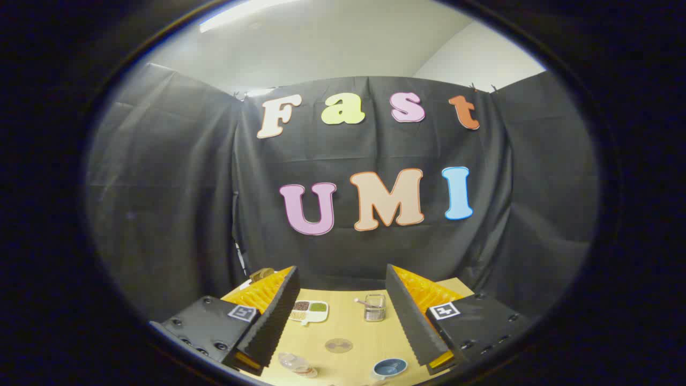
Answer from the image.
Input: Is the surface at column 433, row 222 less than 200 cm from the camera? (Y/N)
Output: Y
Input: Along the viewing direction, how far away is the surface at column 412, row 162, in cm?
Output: Its depth is about 73 cm.
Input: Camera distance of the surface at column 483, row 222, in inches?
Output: Approximately 27 in.
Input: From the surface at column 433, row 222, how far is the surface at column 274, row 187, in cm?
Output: Roughly 77 cm in a straight line.
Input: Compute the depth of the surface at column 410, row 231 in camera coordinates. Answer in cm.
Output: It's 73 cm away.
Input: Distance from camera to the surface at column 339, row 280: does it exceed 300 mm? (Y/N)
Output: Y
